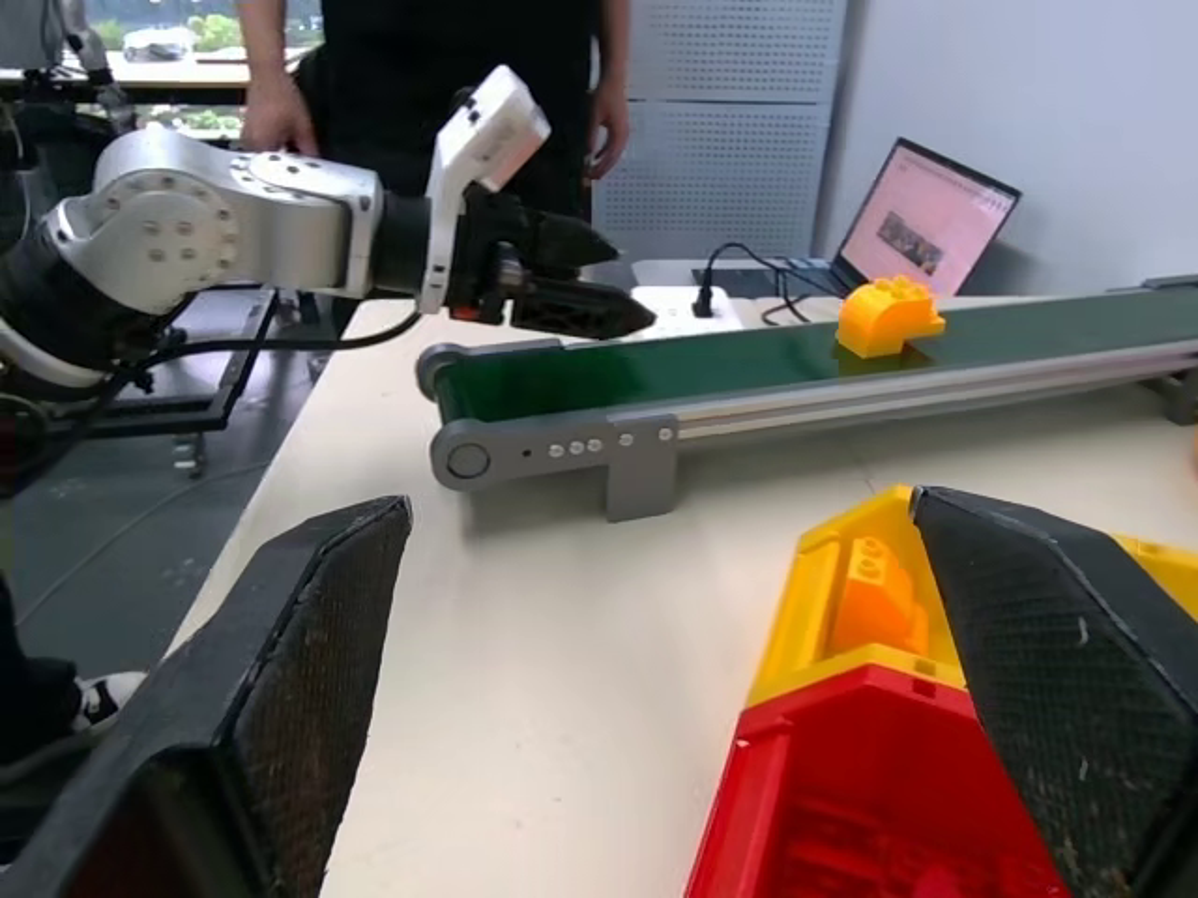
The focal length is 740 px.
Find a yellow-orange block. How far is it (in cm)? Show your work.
Location: (888, 313)
Edges: (869, 285), (901, 351)
Size in pixels = sqrt((901 - 869)^2 + (351 - 285)^2) = 73 px
True size: about 4.9 cm
Depth = focal length * true size / size in pixels = 740 * 4.9 / 73 = 49.7 cm
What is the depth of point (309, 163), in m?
0.336
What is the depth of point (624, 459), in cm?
40.8
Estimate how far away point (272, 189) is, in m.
0.316
